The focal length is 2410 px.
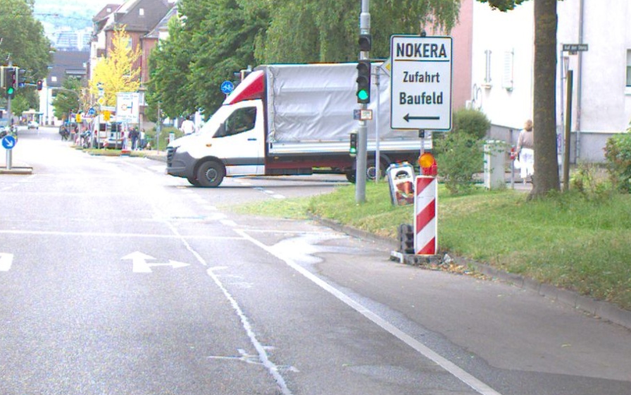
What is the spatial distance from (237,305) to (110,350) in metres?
5.49

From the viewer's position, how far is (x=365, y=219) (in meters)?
45.2

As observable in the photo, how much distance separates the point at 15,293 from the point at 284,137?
38.2 meters

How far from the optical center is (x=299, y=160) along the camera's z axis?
206 ft

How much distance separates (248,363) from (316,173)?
46.3 meters

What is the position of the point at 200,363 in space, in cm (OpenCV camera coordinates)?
(-83, 119, 1741)

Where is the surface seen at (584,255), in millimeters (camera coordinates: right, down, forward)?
(3047, 652, 27489)

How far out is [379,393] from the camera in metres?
15.6

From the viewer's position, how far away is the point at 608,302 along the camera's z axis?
2306cm

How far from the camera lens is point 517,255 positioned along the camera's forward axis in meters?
29.6

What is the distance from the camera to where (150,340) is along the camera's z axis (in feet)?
63.9

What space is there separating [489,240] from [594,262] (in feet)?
21.2

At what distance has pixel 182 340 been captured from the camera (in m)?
19.5

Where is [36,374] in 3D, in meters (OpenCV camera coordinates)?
(-1.92, 1.20, 16.54)

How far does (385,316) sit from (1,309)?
11.9 feet

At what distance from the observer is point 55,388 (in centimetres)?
1554

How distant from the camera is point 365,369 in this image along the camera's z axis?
17.3 meters

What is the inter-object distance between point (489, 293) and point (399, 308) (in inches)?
102
